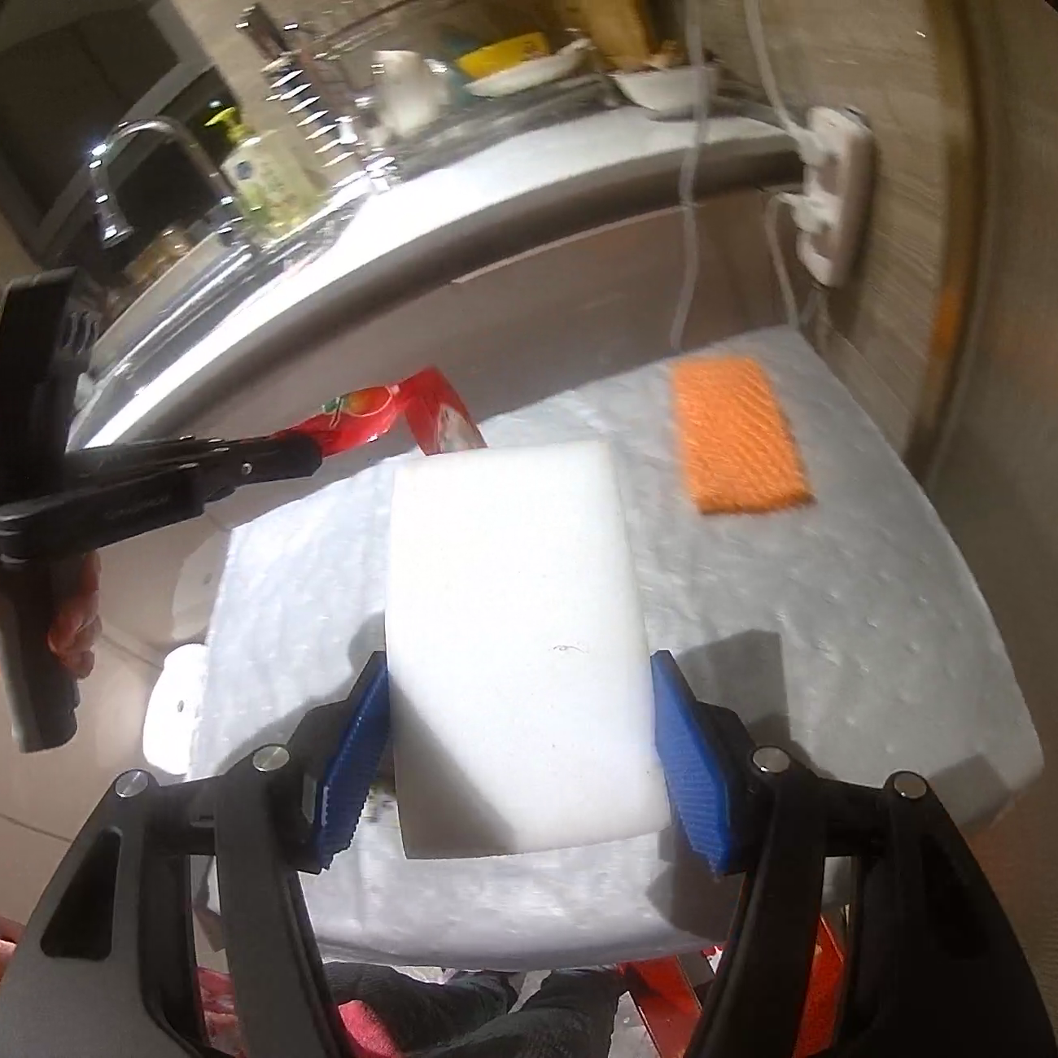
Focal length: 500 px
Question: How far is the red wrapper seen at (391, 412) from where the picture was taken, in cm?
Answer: 22.7 cm

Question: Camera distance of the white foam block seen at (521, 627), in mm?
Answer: 113 mm

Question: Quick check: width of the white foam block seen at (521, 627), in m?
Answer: 0.060 m

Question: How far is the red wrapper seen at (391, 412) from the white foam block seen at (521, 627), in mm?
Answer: 151 mm

